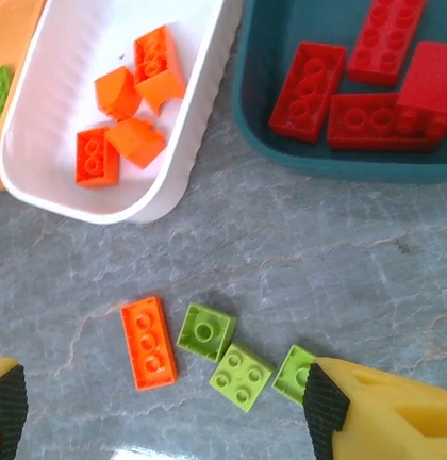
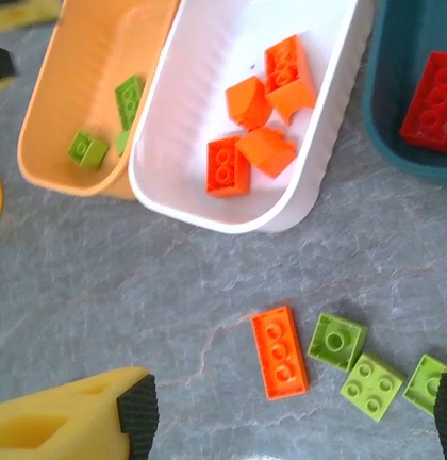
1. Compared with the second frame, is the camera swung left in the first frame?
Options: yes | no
no
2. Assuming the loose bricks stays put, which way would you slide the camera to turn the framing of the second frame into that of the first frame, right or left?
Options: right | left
right
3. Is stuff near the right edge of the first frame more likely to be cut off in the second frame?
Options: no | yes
yes
